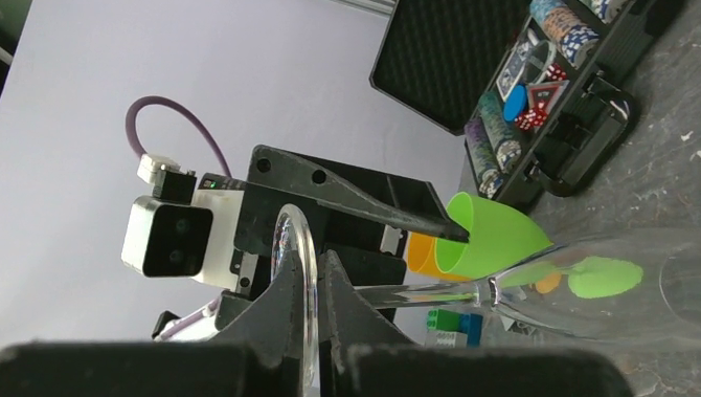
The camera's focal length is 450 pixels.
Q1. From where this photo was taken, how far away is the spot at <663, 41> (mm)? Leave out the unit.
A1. 485

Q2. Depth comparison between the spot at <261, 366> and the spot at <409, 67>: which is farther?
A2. spot at <409, 67>

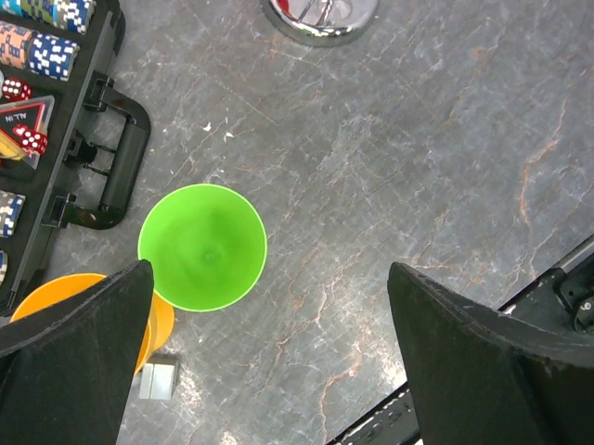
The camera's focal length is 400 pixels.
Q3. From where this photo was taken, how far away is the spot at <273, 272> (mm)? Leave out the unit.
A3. 427

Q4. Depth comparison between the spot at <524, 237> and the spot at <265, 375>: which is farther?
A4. spot at <524, 237>

